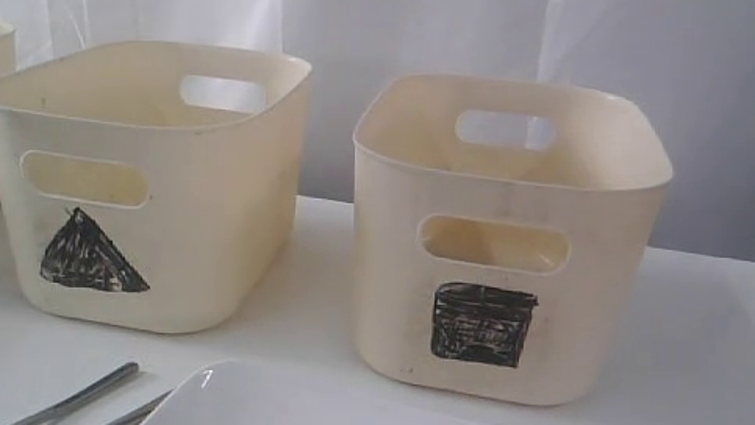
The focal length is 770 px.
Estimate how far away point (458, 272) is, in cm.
40.5
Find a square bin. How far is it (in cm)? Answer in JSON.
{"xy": [500, 250], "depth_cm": 53.4}
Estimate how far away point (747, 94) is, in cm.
60.8
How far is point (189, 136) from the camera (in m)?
0.419
